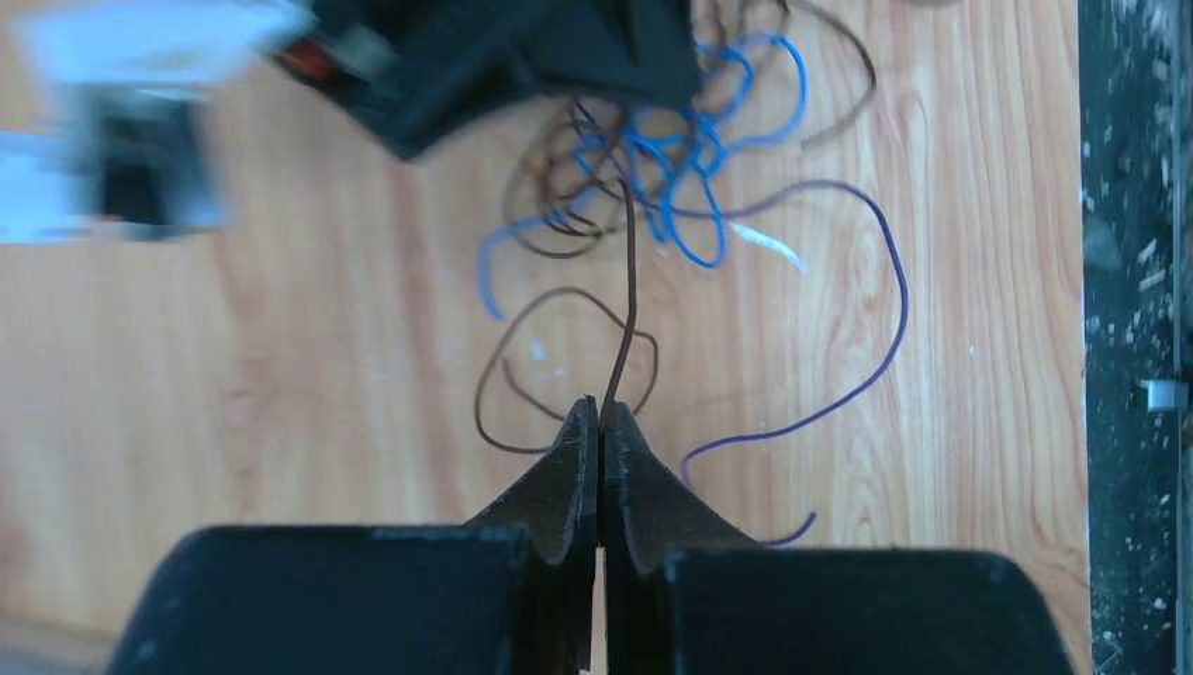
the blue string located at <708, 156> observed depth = 242 mm
